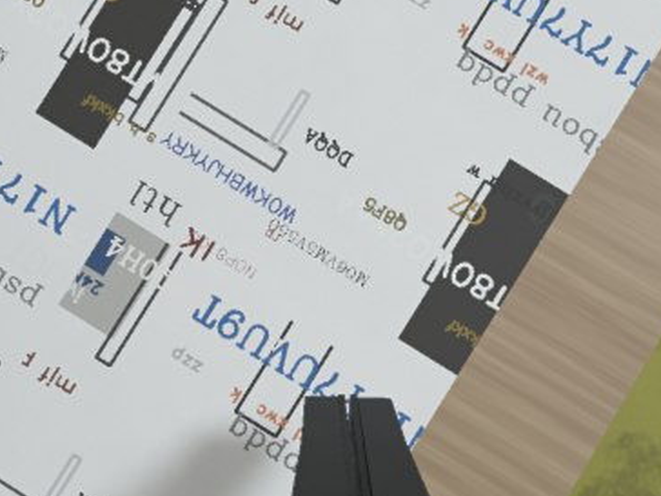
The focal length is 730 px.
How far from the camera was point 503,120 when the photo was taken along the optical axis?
15.8cm

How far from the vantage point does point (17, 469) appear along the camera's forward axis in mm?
145

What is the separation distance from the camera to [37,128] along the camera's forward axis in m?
0.152

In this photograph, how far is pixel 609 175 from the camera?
0.521ft

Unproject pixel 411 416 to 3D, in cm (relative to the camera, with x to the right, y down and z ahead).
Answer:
(1.7, 3.5, 15.1)

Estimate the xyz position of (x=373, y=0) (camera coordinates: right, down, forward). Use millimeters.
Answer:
(9, -51, 159)

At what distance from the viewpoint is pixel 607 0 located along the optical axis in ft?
0.533

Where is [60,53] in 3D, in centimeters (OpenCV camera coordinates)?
(-5.7, -4.1, 15.4)

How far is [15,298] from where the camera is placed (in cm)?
14.8

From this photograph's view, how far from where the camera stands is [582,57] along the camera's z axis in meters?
0.161

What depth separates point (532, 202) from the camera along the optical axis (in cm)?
15.7

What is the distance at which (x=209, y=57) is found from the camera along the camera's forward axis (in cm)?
15.6
